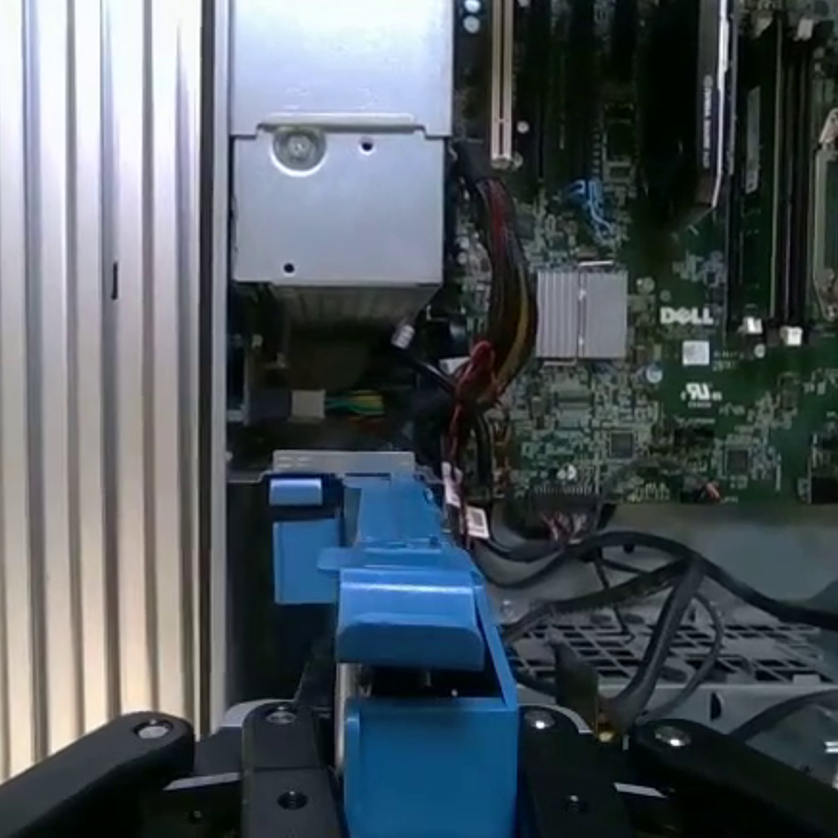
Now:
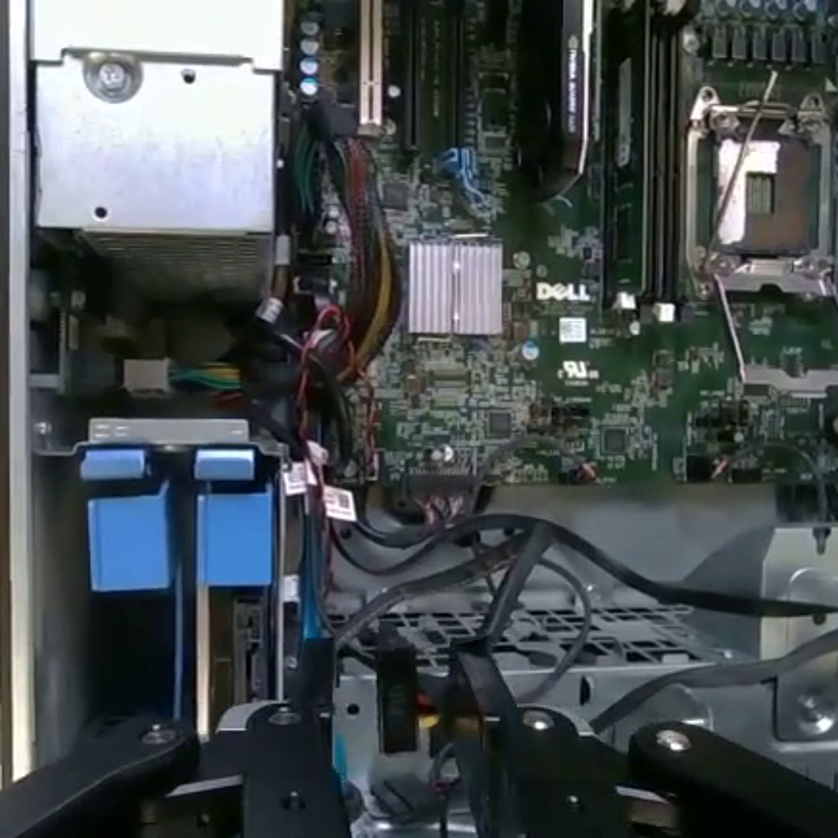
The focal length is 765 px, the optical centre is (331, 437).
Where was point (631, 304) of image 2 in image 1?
[757, 328]
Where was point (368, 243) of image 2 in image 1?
[507, 278]
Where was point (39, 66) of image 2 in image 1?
[237, 140]
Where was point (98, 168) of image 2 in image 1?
[288, 229]
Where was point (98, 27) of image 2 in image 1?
[286, 103]
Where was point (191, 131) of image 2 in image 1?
[369, 193]
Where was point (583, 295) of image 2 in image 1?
[707, 318]
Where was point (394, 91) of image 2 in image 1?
[523, 126]
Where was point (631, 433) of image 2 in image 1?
[754, 453]
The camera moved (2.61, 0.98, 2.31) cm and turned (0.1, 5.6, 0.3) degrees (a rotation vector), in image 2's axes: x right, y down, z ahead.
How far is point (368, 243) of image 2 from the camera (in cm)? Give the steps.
In image 1: (507, 278)
Lens distortion: small
Corrected for the turn = (507, 278) rotated by (-0.1, -5.6, -0.3) degrees = (429, 281)
Parallax in x = 429 - 368 = 61 px
Pixels from centre = 429 - 331 = 98 px
Depth = (focal length * move right - pixels from centre * move ahead) / parallax = (765 * 2.61 - 98 * 2.31) / 61 = (1996.65 - 226.38) / 61 = 1770.27 / 61 = 29.0 cm
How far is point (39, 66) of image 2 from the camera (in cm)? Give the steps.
In image 1: (237, 140)
Lens distortion: small
Corrected for the turn = (237, 140) rotated by (-0.1, -5.6, -0.3) degrees = (158, 137)
Parallax in x = 158 - 39 = 119 px
Pixels from centre = 158 - 331 = -173 px
Depth = (focal length * move right - pixels from centre * move ahead) / parallax = (765 * 2.61 - (-173) * 2.31) / 119 = (1996.65 - (-399.63)) / 119 = 2396.28 / 119 = 20.1 cm
